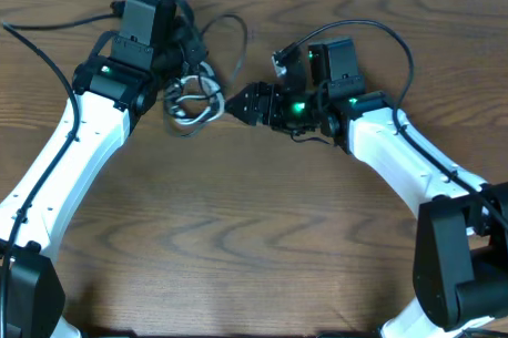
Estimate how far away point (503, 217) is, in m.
0.48
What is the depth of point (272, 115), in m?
0.76
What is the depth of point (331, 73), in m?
0.68
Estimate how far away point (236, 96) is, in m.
0.81
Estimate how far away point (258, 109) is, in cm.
77.1
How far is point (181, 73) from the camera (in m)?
0.70
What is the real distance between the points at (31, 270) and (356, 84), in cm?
48.9
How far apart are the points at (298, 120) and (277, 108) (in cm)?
3.7
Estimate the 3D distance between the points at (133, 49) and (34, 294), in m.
0.29
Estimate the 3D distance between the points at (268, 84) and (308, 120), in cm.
8.2
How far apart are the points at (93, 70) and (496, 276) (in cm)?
43.9
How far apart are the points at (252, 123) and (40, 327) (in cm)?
44.4
